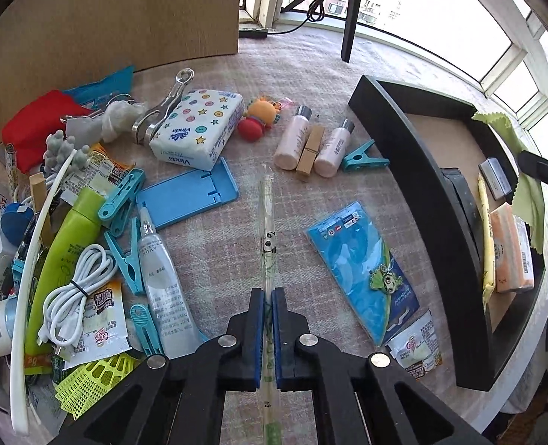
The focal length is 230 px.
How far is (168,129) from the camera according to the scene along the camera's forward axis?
15.1 cm

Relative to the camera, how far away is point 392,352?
0.460 ft

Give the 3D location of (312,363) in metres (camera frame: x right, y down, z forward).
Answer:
(0.014, 0.049, 0.068)

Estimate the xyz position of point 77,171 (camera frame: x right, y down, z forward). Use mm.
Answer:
(-154, -43, 130)

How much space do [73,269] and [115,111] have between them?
130 millimetres

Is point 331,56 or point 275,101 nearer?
point 275,101

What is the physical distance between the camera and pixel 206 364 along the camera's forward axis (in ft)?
0.206

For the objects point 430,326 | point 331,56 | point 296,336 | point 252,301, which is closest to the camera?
point 296,336

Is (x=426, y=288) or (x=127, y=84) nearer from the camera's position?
(x=426, y=288)

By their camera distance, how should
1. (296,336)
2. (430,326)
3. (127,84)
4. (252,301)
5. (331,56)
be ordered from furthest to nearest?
1. (331,56)
2. (127,84)
3. (430,326)
4. (252,301)
5. (296,336)

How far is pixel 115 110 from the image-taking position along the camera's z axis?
14.3 cm

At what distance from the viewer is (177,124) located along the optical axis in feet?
0.500

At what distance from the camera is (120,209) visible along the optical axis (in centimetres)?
14.8

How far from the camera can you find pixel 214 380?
0.056 metres

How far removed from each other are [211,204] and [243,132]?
70 millimetres

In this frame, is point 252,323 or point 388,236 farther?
point 388,236

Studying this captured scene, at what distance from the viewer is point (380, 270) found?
0.526ft

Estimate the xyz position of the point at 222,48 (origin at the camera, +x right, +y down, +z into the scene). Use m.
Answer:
(-0.064, -0.227, 0.230)

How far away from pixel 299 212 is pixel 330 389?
0.134m

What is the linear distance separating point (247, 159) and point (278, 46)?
226mm

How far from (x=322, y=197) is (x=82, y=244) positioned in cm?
18.3

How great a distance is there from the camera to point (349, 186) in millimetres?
191

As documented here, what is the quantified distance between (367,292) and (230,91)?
0.756 feet
